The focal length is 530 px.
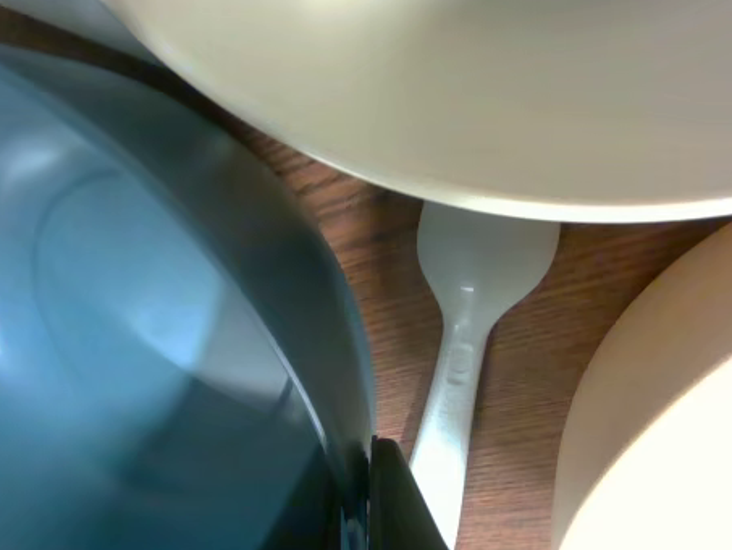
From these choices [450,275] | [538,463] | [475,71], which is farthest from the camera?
[538,463]

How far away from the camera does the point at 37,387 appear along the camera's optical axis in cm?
16.8

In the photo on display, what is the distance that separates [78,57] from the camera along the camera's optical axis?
13.7 cm

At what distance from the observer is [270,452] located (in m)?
0.161

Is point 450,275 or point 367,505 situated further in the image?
point 450,275

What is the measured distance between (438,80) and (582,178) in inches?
1.40

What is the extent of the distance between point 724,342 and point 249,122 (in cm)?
7.8

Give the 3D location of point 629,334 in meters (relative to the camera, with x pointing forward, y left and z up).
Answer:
(0.118, -0.058, -0.013)

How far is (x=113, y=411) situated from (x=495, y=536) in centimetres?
13.5

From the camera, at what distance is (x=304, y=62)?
0.278ft

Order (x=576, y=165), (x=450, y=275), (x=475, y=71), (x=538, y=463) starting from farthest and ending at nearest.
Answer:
(x=538, y=463) → (x=450, y=275) → (x=475, y=71) → (x=576, y=165)

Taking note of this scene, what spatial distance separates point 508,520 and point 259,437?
8.6 cm

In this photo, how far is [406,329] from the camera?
153 millimetres

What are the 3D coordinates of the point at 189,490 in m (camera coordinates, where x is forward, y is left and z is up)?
(0.162, 0.056, -0.068)

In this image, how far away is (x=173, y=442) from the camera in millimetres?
168

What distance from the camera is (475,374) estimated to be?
15.2cm

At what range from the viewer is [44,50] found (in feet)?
0.453

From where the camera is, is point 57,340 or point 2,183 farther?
point 57,340

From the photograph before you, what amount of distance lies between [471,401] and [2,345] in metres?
0.151

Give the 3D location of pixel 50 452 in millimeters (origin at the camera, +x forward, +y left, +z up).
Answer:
(165, 103, -58)

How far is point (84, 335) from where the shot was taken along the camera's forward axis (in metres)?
0.168

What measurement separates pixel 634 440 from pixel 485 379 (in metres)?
0.069

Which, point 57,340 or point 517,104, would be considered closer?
point 517,104
